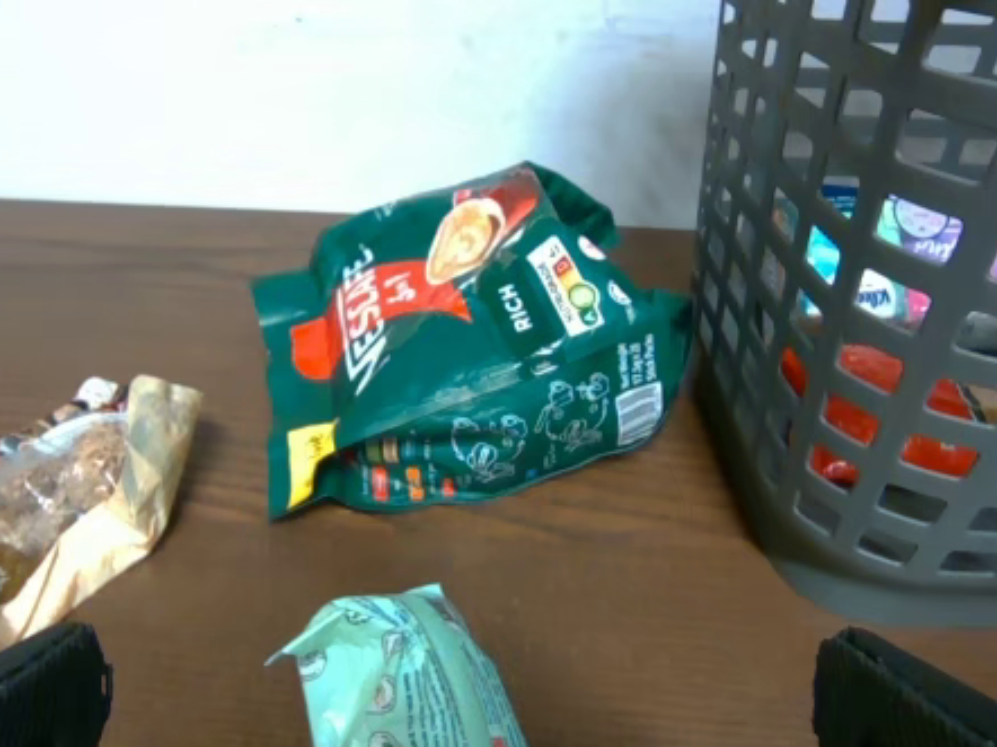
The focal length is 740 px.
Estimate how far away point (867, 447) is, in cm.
23.5
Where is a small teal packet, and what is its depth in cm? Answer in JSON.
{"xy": [420, 745], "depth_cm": 20.2}
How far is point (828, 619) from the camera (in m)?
0.297
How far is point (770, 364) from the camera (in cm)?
28.4
